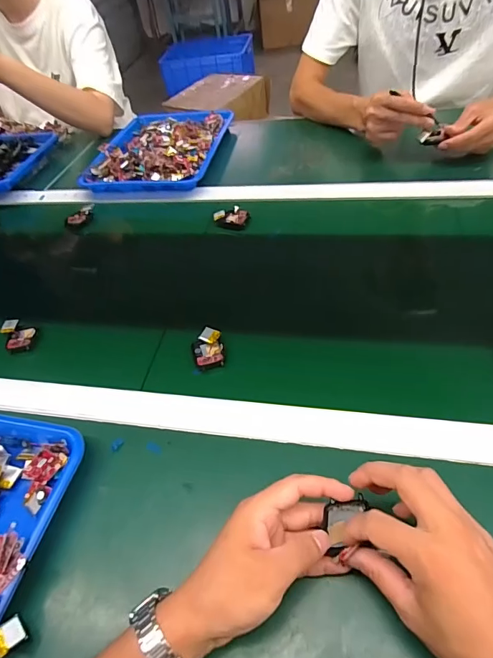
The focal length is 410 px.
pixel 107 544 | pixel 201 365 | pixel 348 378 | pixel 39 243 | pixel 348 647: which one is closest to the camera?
pixel 348 647

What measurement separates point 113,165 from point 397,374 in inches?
24.44

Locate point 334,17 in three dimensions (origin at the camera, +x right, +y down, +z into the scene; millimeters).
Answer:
(172, -609, 809)

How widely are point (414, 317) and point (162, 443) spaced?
0.826m

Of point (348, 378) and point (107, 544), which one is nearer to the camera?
point (107, 544)

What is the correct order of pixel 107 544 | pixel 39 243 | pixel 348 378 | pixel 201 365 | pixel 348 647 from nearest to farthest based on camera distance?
pixel 348 647 < pixel 107 544 < pixel 201 365 < pixel 348 378 < pixel 39 243

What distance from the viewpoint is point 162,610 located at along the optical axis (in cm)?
27.7

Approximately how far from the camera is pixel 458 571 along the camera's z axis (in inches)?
9.53

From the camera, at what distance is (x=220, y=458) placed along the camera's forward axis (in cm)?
40.6

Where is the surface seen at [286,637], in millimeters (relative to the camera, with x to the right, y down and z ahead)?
(30, 231, 309)

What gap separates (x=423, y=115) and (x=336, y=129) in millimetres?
209

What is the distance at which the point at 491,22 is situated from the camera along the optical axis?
753mm

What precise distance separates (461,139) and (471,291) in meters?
0.418

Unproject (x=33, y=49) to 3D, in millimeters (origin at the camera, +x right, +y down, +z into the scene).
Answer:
(-487, -638, 945)

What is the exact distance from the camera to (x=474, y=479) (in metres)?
0.364

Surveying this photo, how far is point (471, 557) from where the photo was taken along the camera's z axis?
24.9 cm

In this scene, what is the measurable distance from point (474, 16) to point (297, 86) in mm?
334

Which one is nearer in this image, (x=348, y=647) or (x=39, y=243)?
(x=348, y=647)

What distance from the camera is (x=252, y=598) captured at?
0.268 m

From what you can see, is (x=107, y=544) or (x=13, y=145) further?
(x=13, y=145)

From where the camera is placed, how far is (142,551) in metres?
0.367

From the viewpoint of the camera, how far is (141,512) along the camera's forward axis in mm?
389

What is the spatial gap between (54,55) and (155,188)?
49.7cm
